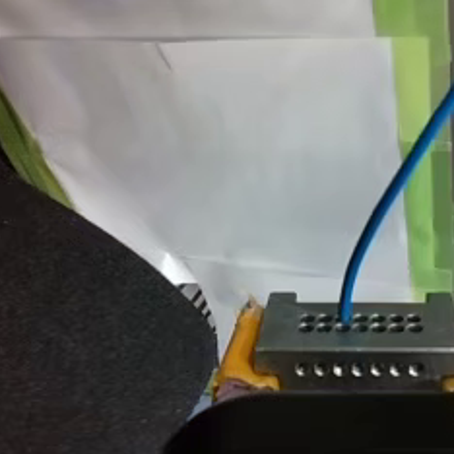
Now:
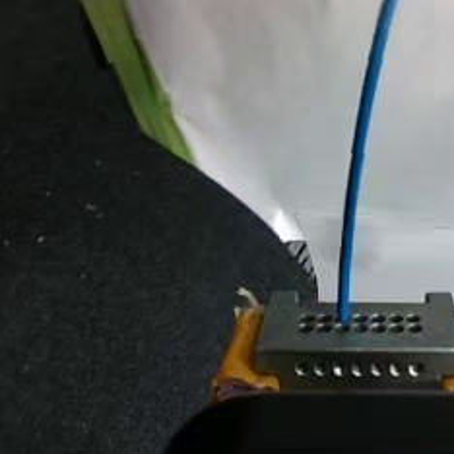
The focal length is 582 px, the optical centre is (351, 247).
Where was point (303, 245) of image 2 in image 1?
[199, 287]
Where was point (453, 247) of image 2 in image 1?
[331, 295]
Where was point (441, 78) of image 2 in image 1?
[291, 133]
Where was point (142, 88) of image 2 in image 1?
[12, 135]
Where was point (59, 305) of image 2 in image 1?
out of view
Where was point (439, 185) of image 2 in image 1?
[309, 235]
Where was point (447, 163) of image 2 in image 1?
[312, 215]
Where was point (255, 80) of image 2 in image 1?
[116, 130]
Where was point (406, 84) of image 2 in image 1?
[260, 137]
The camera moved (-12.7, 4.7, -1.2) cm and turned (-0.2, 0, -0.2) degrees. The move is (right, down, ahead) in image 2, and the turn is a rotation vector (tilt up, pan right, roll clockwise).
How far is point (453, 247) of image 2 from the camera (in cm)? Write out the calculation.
Same point in image 1: (331, 295)
Lens distortion: small
With the camera's turn undone = (331, 295) rotated by (0.2, 0, 0.2) degrees = (331, 293)
Parallax in x = 331 − 453 = -122 px
Pixels from centre = 331 − 351 = -20 px
Depth = (focal length × move right − pixels from centre × move ahead) / parallax = (582 × (-12.7) − (-20) × (-1.2)) / (-122) = (-7391.4 − 24) / (-122) = -7415.4 / (-122) = 60.8 cm
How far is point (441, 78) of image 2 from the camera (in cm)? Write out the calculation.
Same point in image 1: (291, 133)
Lens distortion: small
With the camera's turn undone = (291, 133) rotated by (0.2, 0, 0.2) degrees = (291, 131)
Parallax in x = 291 − 441 = -150 px
Pixels from centre = 291 − 351 = -60 px
Depth = (focal length × move right − pixels from centre × move ahead) / parallax = (582 × (-12.7) − (-60) × (-1.2)) / (-150) = (-7391.4 − 72) / (-150) = -7463.4 / (-150) = 49.8 cm
